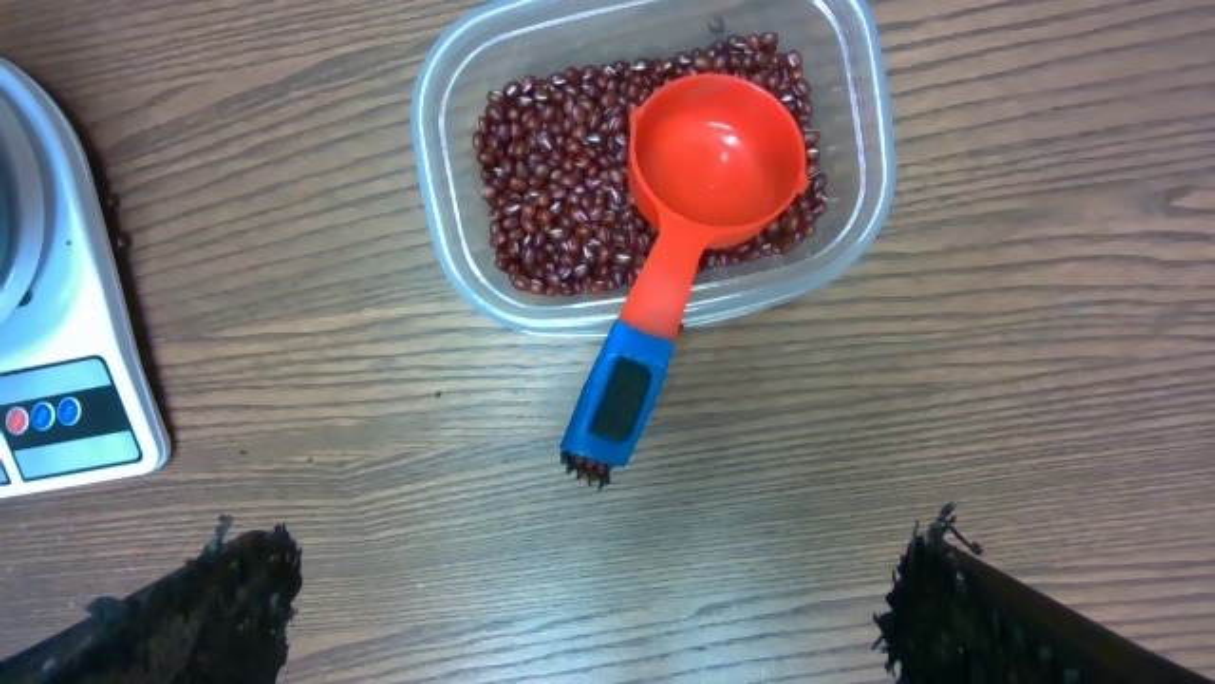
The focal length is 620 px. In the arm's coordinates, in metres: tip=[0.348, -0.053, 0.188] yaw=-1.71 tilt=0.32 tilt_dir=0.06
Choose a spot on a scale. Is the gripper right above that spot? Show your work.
Scale: at (82, 428)
Going straight down, the gripper lands at: (625, 407)
Offset right in the image ~ -0.269 m
Offset up in the image ~ -0.036 m
Image right, in the arm's axes = (cos(yaw), sin(yaw)) = (cos(-1.71), sin(-1.71)) = (-0.139, -0.990)
Image up, in the arm's axes = (-sin(yaw), cos(yaw)) = (0.990, -0.139)
Move = offset right * image right + offset up * image up = -0.269 * (-0.139, -0.990) + (-0.036) * (0.990, -0.139) = (0.002, 0.271) m
New position = tip + move = (0.348, -0.053) + (0.002, 0.271) = (0.350, 0.218) m
Distance to move = sqrt(0.002**2 + 0.271**2) = 0.271 m
Lined up (within 0.02 m)? 0.271 >= 0.02, so no
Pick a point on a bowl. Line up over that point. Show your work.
Bowl: at (517, 38)
Going straight down, the gripper lands at: (625, 407)
Offset right in the image ~ -0.041 m
Offset up in the image ~ 0.126 m
Image right, in the arm's axes = (cos(yaw), sin(yaw)) = (cos(-1.71), sin(-1.71)) = (-0.139, -0.990)
Image up, in the arm's axes = (-sin(yaw), cos(yaw)) = (0.990, -0.139)
Move = offset right * image right + offset up * image up = -0.041 * (-0.139, -0.990) + 0.126 * (0.990, -0.139) = (0.130, 0.023) m
New position = tip + move = (0.348, -0.053) + (0.130, 0.023) = (0.478, -0.030) m
Distance to move = sqrt(0.130**2 + 0.023**2) = 0.132 m
Lined up already (within 0.02 m)? 0.132 >= 0.02, so no
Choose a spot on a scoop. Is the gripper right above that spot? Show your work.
Scoop: at (718, 179)
Going straight down, the gripper lands at: (625, 407)
Offset right in the image ~ 0.033 m
Offset up in the image ~ 0.079 m
Image right, in the arm's axes = (cos(yaw), sin(yaw)) = (cos(-1.71), sin(-1.71)) = (-0.139, -0.990)
Image up, in the arm's axes = (-sin(yaw), cos(yaw)) = (0.990, -0.139)
Move = offset right * image right + offset up * image up = 0.033 * (-0.139, -0.990) + 0.079 * (0.990, -0.139) = (0.074, -0.044) m
New position = tip + move = (0.348, -0.053) + (0.074, -0.044) = (0.422, -0.097) m
Distance to move = sqrt(0.074**2 + (-0.044)**2) = 0.086 m
Lined up (within 0.02 m)? 0.086 >= 0.02, so no
